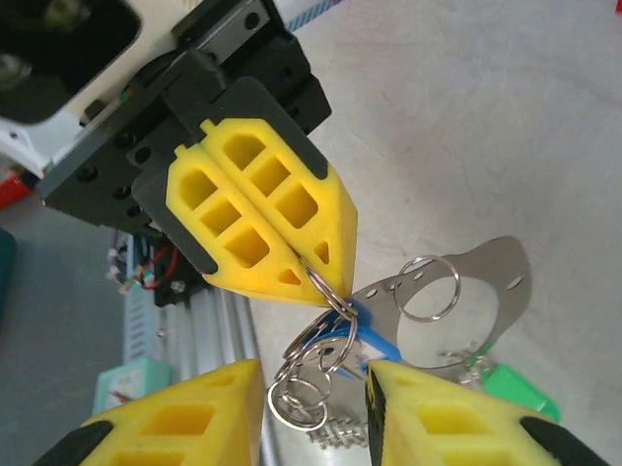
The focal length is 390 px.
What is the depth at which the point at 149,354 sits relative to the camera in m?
0.39

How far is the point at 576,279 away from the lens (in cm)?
26.5

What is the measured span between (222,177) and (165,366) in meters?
0.30

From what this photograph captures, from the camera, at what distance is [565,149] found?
1.029 ft

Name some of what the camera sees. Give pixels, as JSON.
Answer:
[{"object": "flat silvery plate", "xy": [490, 282]}, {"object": "blue key", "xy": [380, 338]}]

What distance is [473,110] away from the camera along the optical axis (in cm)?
37.1

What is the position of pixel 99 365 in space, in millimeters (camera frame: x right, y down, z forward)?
(-229, 143, 413)

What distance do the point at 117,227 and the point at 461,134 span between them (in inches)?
12.52

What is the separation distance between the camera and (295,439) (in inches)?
11.48

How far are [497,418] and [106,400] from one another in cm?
37.8

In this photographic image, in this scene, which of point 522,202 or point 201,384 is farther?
point 522,202

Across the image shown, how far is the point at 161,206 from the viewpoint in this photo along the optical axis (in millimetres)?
117

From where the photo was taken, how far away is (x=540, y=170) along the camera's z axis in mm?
314

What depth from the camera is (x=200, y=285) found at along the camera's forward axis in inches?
15.82

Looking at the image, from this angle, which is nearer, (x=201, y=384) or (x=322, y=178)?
(x=201, y=384)

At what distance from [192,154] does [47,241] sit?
591 mm

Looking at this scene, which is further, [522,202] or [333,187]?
[522,202]

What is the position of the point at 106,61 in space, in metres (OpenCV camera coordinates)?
(-0.058, -0.049, 0.109)
